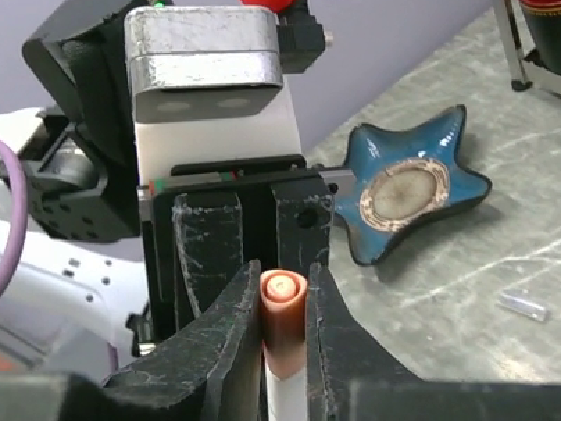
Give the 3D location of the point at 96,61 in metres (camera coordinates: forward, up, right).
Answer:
(0.219, 0.059, -0.073)

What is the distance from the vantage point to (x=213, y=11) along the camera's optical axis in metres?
0.149

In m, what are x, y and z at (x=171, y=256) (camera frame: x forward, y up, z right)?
(0.196, -0.016, -0.039)

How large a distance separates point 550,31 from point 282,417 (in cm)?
47.8

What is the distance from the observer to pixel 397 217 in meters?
0.575

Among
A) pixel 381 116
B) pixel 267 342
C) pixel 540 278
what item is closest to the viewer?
pixel 267 342

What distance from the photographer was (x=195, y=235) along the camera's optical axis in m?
0.178

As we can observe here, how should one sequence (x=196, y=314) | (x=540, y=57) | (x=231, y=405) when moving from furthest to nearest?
1. (x=540, y=57)
2. (x=196, y=314)
3. (x=231, y=405)

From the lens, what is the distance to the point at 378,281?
0.543 meters

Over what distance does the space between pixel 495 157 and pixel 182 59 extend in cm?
49.3

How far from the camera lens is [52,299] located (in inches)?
17.45

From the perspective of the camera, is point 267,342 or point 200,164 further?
point 200,164

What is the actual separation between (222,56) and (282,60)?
0.080 ft

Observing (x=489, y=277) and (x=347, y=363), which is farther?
(x=489, y=277)

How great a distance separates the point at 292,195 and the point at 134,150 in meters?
0.118

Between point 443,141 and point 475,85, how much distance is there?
0.127 metres

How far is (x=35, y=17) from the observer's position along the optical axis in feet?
1.968

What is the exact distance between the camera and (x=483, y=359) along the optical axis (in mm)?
432

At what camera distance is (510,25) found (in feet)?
1.846

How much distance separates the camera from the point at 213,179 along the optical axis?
0.191 m

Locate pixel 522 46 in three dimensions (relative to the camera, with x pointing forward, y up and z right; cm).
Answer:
(59.4, 18.2, 26.9)

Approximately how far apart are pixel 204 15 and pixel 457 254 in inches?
16.60

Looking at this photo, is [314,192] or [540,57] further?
[540,57]
